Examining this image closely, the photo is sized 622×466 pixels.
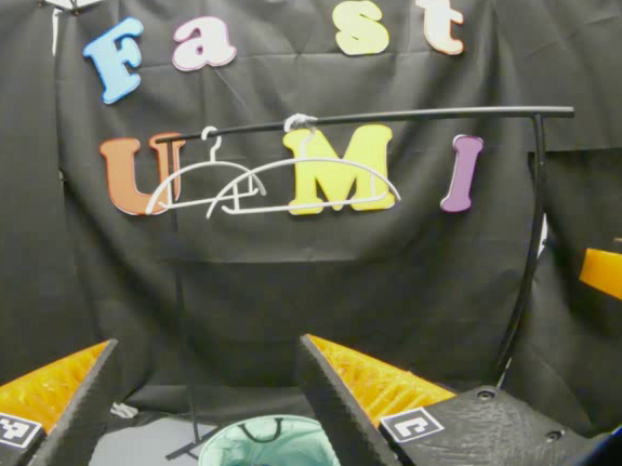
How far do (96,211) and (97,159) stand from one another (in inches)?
8.24

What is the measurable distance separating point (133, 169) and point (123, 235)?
262 mm

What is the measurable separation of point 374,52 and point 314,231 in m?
0.701

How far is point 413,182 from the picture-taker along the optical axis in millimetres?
1074

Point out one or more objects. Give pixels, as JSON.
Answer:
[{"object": "floor", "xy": [147, 464]}]

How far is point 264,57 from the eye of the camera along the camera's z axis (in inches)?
38.61

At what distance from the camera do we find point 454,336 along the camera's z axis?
119.1 centimetres

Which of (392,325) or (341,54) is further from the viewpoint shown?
(392,325)

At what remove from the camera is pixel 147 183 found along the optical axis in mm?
1029

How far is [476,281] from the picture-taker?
1120 mm

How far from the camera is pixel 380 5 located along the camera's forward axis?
952 mm

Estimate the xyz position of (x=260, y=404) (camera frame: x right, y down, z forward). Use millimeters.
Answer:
(-139, 745, 1162)

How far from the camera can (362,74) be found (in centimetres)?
100.5

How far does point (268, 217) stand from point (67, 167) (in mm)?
736

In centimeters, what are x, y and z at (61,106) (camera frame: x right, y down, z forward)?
(-85.7, -50.1, 90.1)

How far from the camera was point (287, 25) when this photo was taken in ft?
3.153
